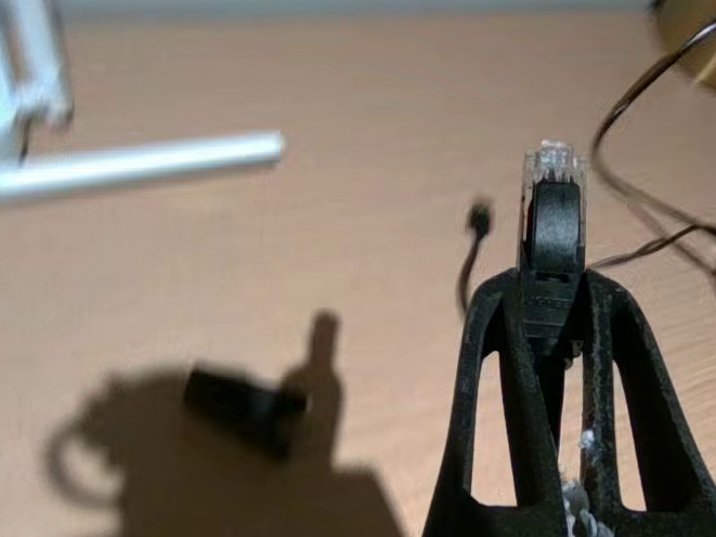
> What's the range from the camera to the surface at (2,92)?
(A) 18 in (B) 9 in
A
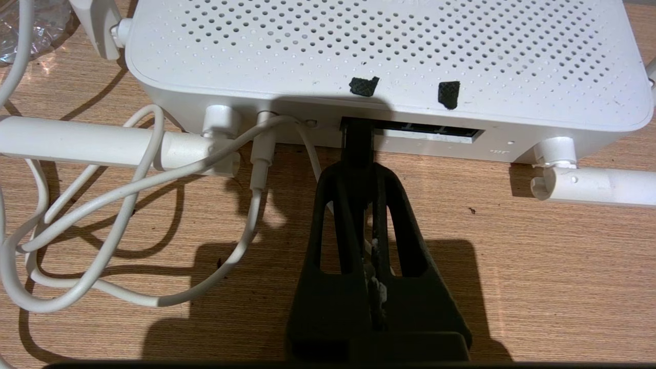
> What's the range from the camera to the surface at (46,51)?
6 in.
